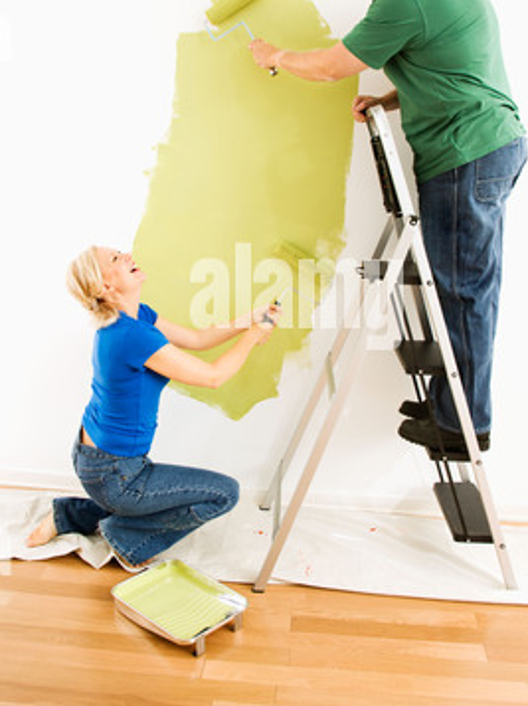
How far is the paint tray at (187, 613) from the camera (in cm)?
153.6
